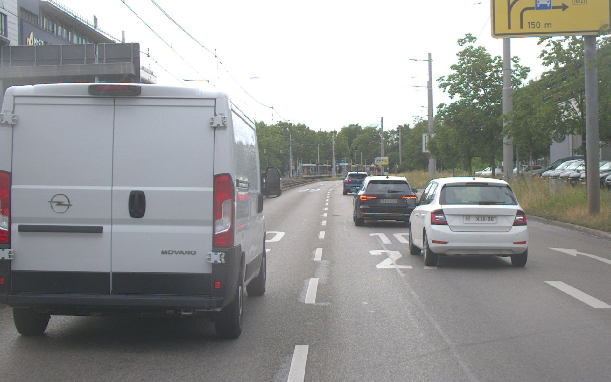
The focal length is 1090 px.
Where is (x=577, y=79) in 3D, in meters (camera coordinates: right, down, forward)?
(8.61, -3.34, 34.21)

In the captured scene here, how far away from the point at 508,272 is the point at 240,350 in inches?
337

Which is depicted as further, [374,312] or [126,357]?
[374,312]

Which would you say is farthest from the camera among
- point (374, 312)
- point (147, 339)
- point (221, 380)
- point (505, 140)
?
point (505, 140)

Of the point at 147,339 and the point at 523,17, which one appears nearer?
the point at 147,339

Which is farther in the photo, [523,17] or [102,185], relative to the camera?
[523,17]

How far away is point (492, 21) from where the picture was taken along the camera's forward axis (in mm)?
29542

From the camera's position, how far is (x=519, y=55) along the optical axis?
50878mm

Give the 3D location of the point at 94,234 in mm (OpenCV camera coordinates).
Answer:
(-1585, 357, 8281)

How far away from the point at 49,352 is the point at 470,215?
924cm

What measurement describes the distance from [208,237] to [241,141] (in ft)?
4.30

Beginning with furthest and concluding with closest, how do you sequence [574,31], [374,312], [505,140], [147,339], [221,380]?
[505,140] → [574,31] → [374,312] → [147,339] → [221,380]

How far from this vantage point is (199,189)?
27.2ft

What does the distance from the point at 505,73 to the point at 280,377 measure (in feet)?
158

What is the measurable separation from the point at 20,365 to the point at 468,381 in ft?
11.1

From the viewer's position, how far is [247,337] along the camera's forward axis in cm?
989

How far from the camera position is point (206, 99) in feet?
27.2

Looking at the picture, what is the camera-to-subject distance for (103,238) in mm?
8303

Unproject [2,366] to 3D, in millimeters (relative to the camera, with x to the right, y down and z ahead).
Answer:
(-2277, 1345, 8242)

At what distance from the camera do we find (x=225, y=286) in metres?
8.18

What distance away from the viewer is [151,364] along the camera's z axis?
8437mm

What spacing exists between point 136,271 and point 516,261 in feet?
31.6

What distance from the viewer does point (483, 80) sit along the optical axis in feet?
178
